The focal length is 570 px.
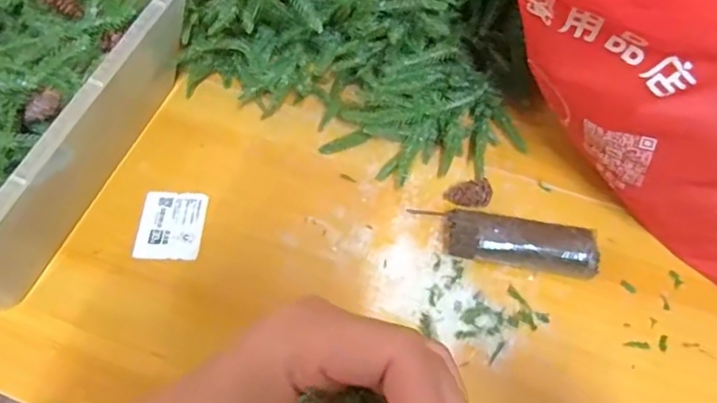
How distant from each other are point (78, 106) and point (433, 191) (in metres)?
0.272

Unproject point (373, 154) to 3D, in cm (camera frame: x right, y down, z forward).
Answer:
(1.3, -4.1, 49.6)

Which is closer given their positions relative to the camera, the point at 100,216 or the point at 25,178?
the point at 25,178

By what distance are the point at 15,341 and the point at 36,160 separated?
164 millimetres

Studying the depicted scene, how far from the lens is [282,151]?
0.496 meters

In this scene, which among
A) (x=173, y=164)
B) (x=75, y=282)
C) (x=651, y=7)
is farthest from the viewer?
(x=173, y=164)

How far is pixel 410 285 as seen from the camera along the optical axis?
17.05 inches

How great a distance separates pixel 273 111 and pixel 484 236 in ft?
0.701

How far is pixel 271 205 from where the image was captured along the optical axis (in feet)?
1.525

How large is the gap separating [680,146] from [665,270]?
0.109 m

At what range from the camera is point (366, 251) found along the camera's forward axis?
44.9 cm

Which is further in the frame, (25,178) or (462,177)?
(462,177)

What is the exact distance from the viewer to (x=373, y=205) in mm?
471

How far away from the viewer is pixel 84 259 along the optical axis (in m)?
0.434

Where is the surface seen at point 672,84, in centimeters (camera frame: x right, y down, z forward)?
(18.8, -7.0, 34.3)

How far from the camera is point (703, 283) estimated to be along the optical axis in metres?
0.446

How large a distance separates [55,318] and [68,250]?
2.02 inches

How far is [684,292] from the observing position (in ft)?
1.454

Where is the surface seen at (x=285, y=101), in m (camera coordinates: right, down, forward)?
(-0.066, -0.091, 0.522)

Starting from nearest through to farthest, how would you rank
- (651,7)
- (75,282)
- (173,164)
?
1. (651,7)
2. (75,282)
3. (173,164)

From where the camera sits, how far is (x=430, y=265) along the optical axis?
0.443m

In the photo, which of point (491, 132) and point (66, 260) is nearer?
point (66, 260)

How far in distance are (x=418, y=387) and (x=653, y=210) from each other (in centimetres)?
36.2
